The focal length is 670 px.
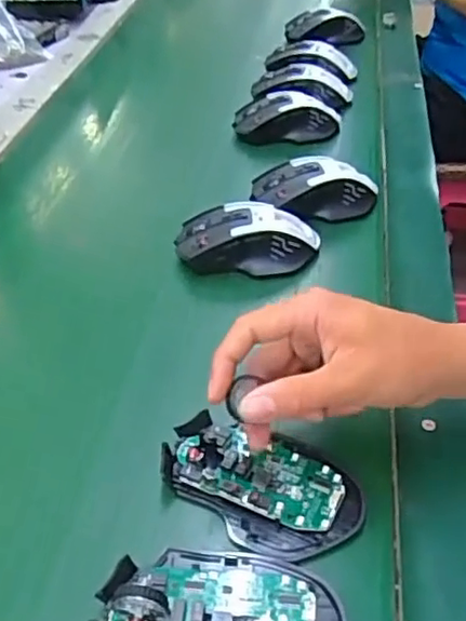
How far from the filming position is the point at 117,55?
111.5 centimetres

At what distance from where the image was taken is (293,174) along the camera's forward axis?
0.595 m

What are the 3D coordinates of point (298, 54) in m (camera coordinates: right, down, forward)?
(0.083, -0.317, 0.817)

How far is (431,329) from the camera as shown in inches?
14.35

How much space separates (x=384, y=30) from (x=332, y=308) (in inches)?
28.78

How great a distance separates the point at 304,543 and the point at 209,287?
23.1cm

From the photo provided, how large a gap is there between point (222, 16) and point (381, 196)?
3.192 feet

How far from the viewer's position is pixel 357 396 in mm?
347

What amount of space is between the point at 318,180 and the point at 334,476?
0.289m

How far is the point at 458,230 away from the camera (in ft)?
5.451

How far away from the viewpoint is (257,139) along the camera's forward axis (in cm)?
71.1

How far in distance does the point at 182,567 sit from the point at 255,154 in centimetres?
47.1

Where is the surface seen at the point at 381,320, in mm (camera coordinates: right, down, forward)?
(80, 5, 359)

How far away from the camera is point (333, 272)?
0.546 metres

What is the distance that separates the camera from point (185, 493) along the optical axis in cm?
38.4

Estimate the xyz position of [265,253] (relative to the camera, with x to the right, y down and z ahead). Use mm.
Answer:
(27, -46, 531)

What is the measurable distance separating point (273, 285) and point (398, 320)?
18.4 centimetres

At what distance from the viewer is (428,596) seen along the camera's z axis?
339mm
